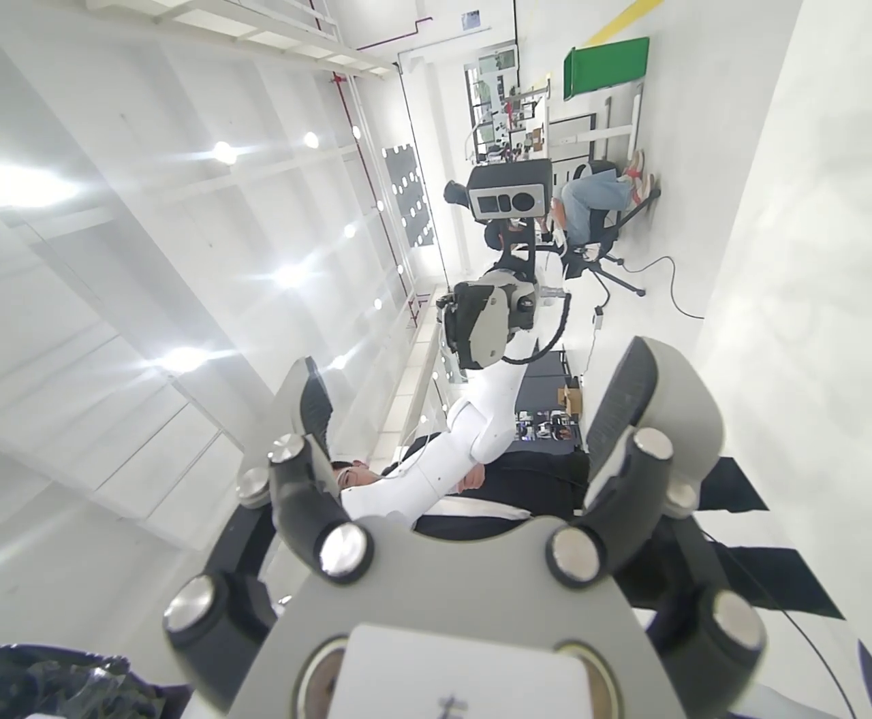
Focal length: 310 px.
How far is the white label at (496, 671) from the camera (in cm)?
4.4
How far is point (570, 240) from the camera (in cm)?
204.8
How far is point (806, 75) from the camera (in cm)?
25.9
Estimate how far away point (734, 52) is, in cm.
120.5
